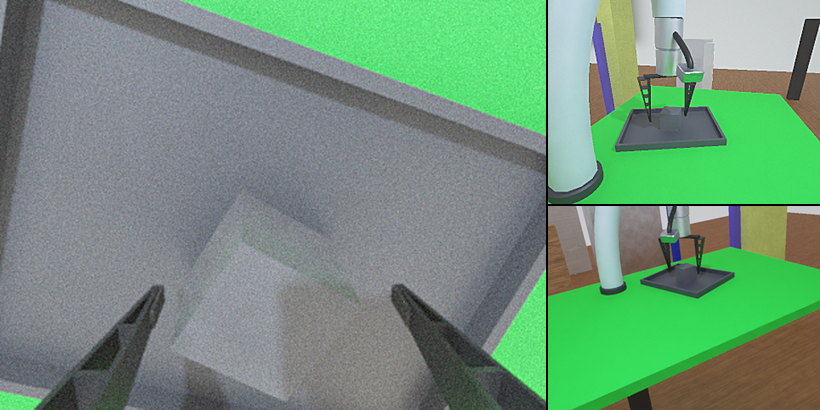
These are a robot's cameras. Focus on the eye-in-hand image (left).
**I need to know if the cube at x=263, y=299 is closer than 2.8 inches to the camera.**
No

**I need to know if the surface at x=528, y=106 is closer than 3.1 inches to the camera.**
No

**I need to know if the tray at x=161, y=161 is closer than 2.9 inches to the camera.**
No

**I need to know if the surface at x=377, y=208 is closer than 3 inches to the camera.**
No

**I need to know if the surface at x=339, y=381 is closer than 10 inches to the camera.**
Yes

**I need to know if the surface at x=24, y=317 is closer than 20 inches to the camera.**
Yes

